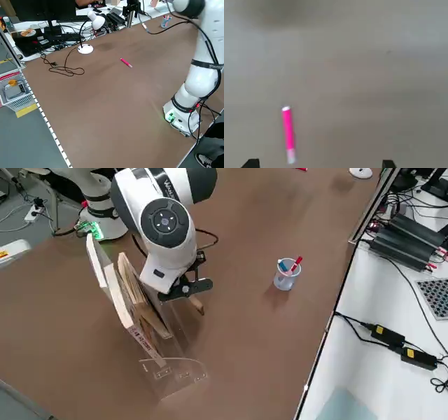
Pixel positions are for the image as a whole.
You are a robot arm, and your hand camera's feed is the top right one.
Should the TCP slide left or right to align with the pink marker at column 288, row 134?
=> That's left.
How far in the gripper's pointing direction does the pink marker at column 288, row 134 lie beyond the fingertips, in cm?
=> Approx. 30.0 cm.
